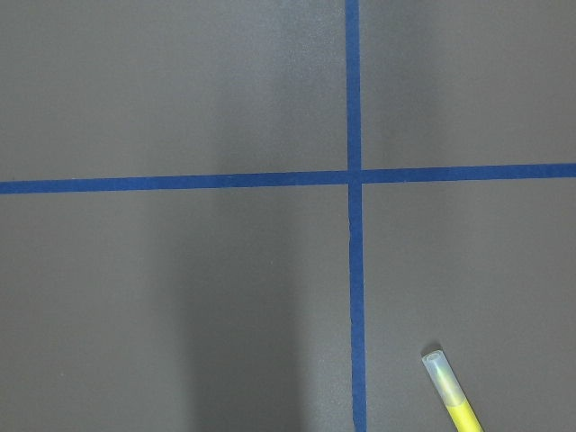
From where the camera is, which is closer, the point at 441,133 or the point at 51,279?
the point at 441,133

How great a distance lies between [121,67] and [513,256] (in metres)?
0.324

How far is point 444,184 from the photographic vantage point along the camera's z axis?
11.78 inches

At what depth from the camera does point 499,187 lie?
0.970 feet

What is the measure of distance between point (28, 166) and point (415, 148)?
0.986 ft

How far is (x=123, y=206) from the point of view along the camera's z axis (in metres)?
0.322

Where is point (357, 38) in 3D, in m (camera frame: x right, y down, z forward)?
(0.051, -0.129, 0.304)

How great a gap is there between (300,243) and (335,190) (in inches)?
1.86

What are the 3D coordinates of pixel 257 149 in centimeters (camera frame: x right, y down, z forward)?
(-2.3, -4.9, 31.2)

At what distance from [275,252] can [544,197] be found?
0.196 meters

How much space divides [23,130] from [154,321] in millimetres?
184

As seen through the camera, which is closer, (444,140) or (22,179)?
(444,140)

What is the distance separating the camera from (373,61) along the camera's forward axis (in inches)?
11.94

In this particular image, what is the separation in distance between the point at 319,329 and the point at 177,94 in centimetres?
20.8

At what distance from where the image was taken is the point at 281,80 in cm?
31.0

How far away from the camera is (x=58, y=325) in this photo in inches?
12.90

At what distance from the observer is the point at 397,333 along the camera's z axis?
0.994 feet

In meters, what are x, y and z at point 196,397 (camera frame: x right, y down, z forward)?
(-0.070, 0.140, 0.317)

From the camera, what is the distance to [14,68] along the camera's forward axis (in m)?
0.331

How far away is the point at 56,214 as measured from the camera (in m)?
0.328
